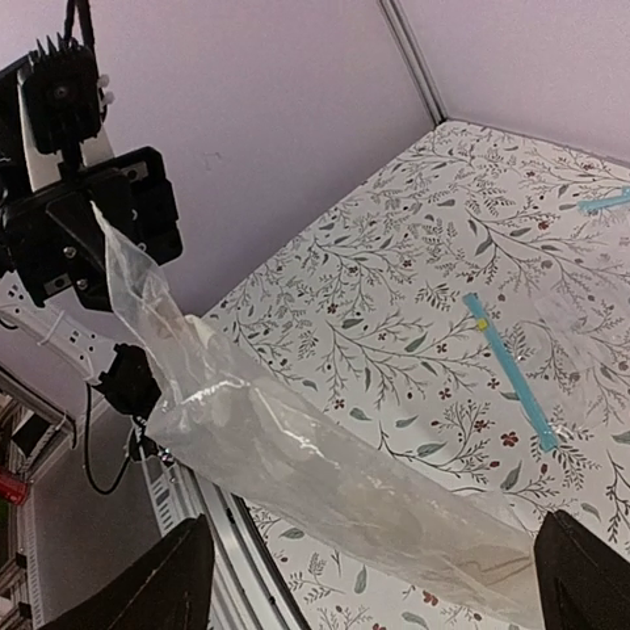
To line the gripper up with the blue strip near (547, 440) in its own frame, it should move 174 millimetres right and 194 millimetres down.
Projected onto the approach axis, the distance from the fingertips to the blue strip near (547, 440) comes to 245 millimetres.
